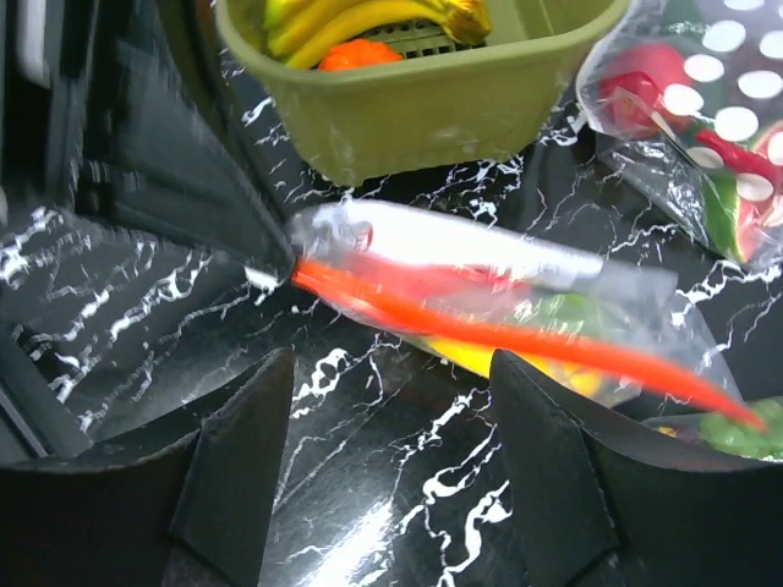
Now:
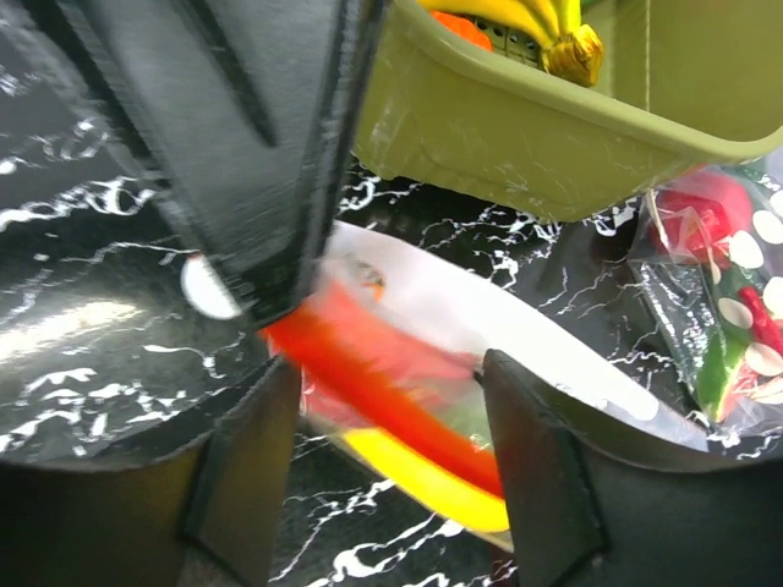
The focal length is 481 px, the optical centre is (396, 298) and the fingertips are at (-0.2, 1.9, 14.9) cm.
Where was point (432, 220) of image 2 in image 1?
[408, 201]
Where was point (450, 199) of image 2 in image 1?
[419, 177]
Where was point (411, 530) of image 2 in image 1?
[478, 447]
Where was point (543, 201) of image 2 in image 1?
[496, 142]
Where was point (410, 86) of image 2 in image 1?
[333, 118]
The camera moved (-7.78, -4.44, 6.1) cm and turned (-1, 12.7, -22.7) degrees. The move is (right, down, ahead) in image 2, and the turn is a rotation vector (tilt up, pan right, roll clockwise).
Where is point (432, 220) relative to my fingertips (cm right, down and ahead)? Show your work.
Same point in image 1: (408, 201)
Lens distortion: small
Corrected for the turn = (408, 201) rotated by (1, -12.7, 22.7) degrees = (342, 183)
Shift in x = 342 − 432 = -90 px
Pixels from centre = 342 − 396 = -54 px
Depth = (focal length × move right − pixels from centre × move ahead) ÷ shift = (481 × (-7.78) − (-54) × 6.1) ÷ (-90) = (-3742.18 − (-329.4)) ÷ (-90) = -3412.78 ÷ (-90) = 37.9 cm
Right of the camera = (x − centre x) × depth ÷ focal length = (432 − 396) × 37.9 ÷ 481 = 2.8 cm
Down from the camera = (y − centre y) × depth ÷ focal length = (220 − 298) × 37.9 ÷ 481 = -6.1 cm
From the fingertips = (right, down, depth) − fingertips = (2.8, -6.1, 37.9) − (-0.2, 1.9, 14.9) = (3.0, -8.0, 23.0) cm
Between the fingers? no
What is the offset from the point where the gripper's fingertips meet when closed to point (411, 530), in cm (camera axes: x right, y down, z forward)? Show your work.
Same point in image 1: (478, 447)
Lens distortion: small
Corrected for the turn = (478, 447) rotated by (1, -12.7, 22.7) degrees = (311, 437)
Shift in x = 311 − 411 = -100 px
Pixels from centre = 311 − 396 = -85 px
Depth = (focal length × move right − pixels from centre × move ahead) ÷ shift = (481 × (-7.78) − (-85) × 6.1) ÷ (-100) = (-3742.18 − (-518.5)) ÷ (-100) = -3223.68 ÷ (-100) = 32.2 cm
Right of the camera = (x − centre x) × depth ÷ focal length = (411 − 396) × 32.2 ÷ 481 = 1.0 cm
Down from the camera = (y − centre y) × depth ÷ focal length = (530 − 298) × 32.2 ÷ 481 = 15.5 cm
From the fingertips = (right, down, depth) − fingertips = (1.0, 15.5, 32.2) − (-0.2, 1.9, 14.9) = (1.2, 13.6, 17.3) cm
Between the fingers? no
